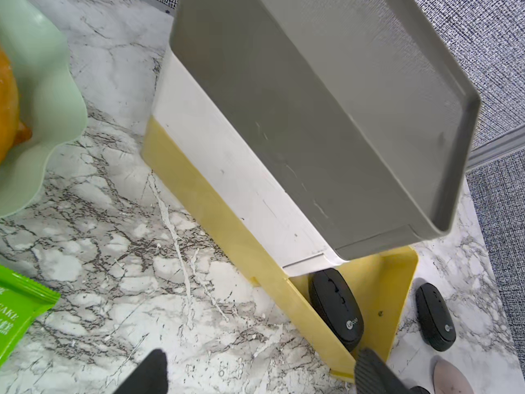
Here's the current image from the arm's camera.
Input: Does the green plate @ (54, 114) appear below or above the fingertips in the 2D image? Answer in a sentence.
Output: In the 2D image, the green plate @ (54, 114) is above the fingertips.
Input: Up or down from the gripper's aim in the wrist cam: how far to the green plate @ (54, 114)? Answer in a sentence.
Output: According to the wrist camera, the green plate @ (54, 114) sits relative to the claw's center line at 47 mm up.
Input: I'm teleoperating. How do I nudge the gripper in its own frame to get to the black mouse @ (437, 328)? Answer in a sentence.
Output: Move the gripper 282 mm to the right, 258 mm down and 228 mm forward.
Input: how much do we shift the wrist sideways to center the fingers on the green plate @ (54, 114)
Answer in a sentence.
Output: In the left-right direction, the green plate @ (54, 114) is displaced from the claw by 166 mm to the left.
